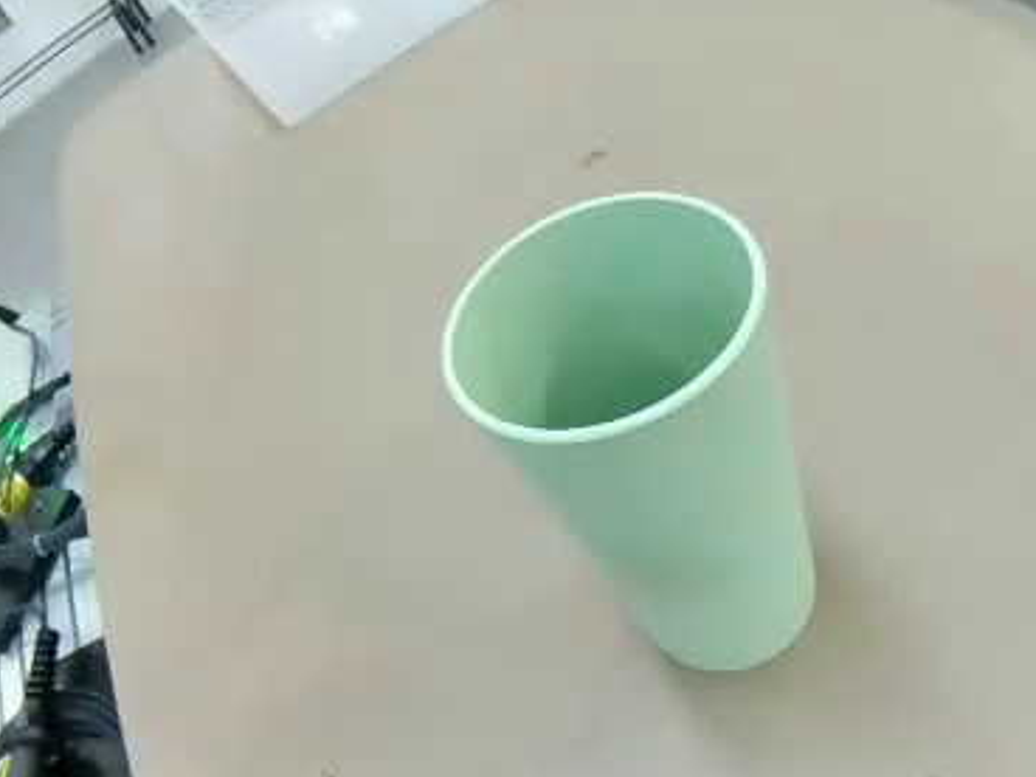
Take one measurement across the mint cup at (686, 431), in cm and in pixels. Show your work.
Physical span ≈ 7.5 cm
Opposite edges: (510, 461), (787, 414)
Span in the image = sqrt((787 - 510)^2 + (461 - 414)^2) = 281 px
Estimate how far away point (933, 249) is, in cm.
44.0
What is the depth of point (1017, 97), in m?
0.481
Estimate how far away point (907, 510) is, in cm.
37.4
